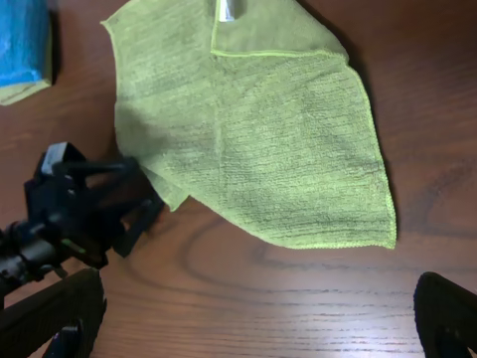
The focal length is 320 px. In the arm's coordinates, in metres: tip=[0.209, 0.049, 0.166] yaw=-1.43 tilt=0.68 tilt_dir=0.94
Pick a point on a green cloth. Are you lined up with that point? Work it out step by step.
Green cloth: at (245, 130)
Going straight down, the gripper lands at: (372, 229)
Offset right in the picture ≈ -0.118 m
Offset up in the picture ≈ 0.085 m
Picture right, in the arm's axes = (cos(yaw), sin(yaw)) = (cos(-1.43), sin(-1.43)) = (0.140, -0.990)
Picture up, in the arm's axes = (-sin(yaw), cos(yaw)) = (0.990, 0.140)
Move = offset right · picture right + offset up · picture up = -0.118 · (0.140, -0.990) + 0.085 · (0.990, 0.140) = (0.068, 0.129) m
New position = tip + move = (0.209, 0.049) + (0.068, 0.129) = (0.277, 0.178) m
Length of the move = √(0.068² + 0.129²) = 0.146 m
Lined up (within 0.02 m)? 0.146 ≥ 0.02, so no
